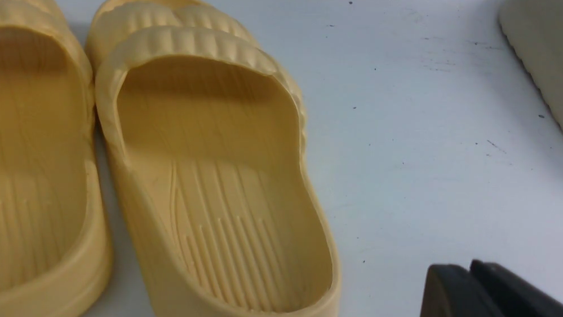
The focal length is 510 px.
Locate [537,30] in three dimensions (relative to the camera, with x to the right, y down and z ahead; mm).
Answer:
(197, -98, 402)

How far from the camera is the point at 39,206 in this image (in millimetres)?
214

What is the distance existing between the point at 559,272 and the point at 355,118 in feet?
0.47

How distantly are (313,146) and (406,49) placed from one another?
0.15m

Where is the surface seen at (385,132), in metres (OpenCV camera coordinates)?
(0.066, -0.016, 0.323)

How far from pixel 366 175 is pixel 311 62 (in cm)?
10.9

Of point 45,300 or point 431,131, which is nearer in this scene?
point 45,300

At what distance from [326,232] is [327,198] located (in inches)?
1.95

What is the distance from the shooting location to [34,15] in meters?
0.23

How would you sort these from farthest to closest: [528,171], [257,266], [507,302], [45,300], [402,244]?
[528,171]
[402,244]
[257,266]
[45,300]
[507,302]

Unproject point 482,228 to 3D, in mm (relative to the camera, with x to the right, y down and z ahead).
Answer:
(109, 38, 279)

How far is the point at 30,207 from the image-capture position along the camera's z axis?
0.701ft

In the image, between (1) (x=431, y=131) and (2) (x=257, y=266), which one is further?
(1) (x=431, y=131)

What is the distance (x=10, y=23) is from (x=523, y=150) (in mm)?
302

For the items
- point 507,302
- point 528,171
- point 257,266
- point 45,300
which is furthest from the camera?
point 528,171

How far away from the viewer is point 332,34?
39.4 cm

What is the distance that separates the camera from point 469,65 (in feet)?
1.32

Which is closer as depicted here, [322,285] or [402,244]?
[322,285]

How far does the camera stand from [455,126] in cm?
34.0

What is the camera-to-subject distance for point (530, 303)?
98 millimetres

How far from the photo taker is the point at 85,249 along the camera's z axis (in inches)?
7.41

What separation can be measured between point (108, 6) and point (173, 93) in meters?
0.08

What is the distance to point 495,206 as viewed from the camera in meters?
0.29
